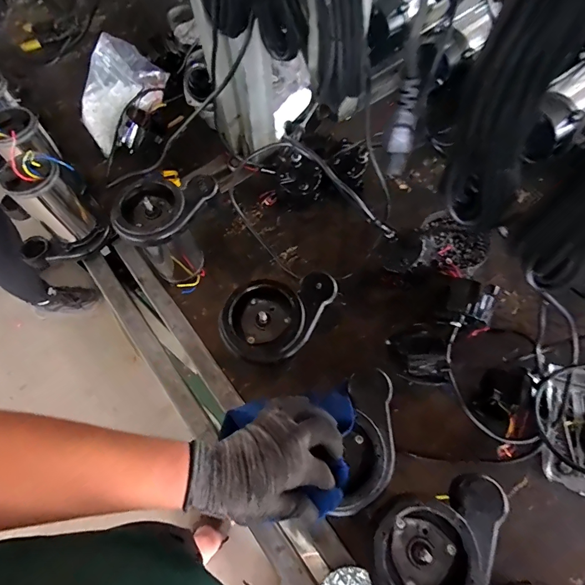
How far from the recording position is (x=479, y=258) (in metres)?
0.74

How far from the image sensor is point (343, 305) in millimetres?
723

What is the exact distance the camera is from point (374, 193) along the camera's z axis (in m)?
0.82

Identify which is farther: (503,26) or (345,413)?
(345,413)

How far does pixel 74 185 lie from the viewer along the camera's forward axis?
89.2 cm

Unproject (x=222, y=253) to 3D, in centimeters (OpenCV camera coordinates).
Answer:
(-14.0, -7.8, 78.0)

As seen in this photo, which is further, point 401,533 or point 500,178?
point 401,533

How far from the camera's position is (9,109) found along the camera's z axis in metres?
0.71

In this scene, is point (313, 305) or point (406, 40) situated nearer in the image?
point (313, 305)

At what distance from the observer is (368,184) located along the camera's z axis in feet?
2.71

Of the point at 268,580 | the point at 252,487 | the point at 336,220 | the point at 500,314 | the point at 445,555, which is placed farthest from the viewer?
the point at 268,580

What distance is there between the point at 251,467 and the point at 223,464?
0.093 ft

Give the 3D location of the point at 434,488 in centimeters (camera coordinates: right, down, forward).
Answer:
(21.8, 30.0, 59.5)

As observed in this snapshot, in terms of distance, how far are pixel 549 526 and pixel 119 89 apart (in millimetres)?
1170

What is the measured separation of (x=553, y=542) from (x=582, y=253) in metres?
0.50

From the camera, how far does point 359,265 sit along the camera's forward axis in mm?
742

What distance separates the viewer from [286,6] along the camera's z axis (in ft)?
1.48

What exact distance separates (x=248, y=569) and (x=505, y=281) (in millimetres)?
1136

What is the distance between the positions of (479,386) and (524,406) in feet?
0.22

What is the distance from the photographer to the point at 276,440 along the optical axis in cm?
40.3

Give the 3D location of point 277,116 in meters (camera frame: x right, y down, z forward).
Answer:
(-0.032, -0.384, 0.848)

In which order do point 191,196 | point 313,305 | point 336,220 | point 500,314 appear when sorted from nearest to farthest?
point 313,305, point 191,196, point 500,314, point 336,220

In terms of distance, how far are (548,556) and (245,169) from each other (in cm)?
86.2
